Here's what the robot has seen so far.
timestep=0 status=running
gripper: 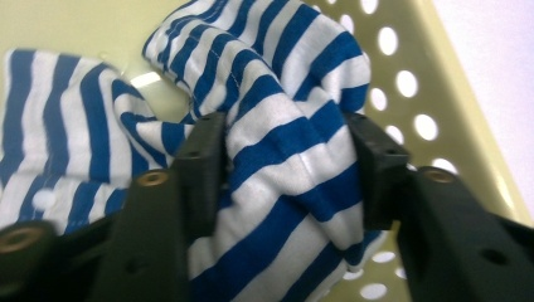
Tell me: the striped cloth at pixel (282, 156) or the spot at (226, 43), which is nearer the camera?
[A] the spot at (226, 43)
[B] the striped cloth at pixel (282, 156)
[B]
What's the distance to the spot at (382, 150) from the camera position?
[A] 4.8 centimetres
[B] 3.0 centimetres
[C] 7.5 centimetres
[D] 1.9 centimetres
[C]
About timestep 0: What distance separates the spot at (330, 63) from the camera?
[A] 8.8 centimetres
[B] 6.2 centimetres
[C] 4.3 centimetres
[A]
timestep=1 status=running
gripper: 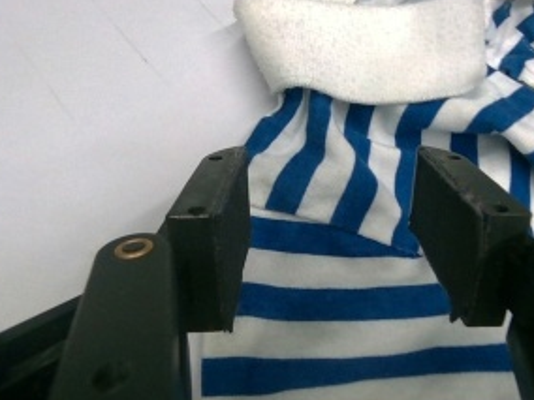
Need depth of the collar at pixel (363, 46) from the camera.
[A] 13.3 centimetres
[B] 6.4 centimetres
[A]
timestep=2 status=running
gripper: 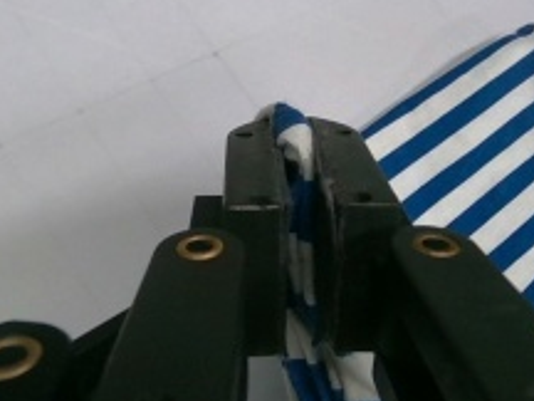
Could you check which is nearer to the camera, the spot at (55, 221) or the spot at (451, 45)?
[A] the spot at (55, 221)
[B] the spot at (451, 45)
[A]
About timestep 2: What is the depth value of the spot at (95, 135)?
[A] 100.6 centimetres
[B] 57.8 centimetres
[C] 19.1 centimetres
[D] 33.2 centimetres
[C]
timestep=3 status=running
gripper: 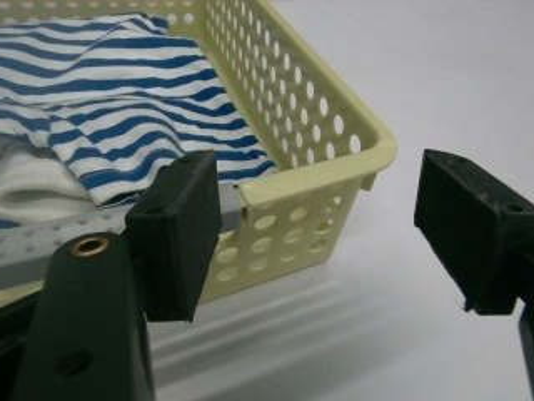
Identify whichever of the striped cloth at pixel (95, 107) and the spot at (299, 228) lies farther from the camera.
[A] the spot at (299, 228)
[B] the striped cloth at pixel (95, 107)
[B]
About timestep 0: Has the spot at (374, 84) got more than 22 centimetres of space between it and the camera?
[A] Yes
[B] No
[B]
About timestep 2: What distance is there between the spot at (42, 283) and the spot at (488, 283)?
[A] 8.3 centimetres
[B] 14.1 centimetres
[B]
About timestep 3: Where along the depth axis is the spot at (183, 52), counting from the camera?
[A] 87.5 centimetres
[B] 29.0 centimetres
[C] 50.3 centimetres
[B]
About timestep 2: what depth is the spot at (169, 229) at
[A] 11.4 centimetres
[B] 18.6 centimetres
[B]
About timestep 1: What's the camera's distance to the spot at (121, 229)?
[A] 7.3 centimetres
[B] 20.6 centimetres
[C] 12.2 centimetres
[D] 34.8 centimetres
[C]
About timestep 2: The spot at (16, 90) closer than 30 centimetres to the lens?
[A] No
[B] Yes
[B]
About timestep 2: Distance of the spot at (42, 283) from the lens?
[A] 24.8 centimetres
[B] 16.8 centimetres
[B]
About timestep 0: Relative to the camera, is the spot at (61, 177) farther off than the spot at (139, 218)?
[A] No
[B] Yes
[B]
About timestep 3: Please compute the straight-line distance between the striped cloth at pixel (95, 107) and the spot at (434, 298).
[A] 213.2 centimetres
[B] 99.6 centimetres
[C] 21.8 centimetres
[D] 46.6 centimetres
[C]
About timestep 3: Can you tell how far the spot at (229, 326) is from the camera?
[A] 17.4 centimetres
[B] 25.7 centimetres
[A]
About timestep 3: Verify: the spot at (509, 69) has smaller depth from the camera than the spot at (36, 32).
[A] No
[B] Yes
[A]
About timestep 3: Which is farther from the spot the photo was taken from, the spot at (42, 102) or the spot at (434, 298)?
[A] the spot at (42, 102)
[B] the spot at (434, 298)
[A]
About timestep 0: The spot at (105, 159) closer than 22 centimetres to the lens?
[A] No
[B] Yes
[B]
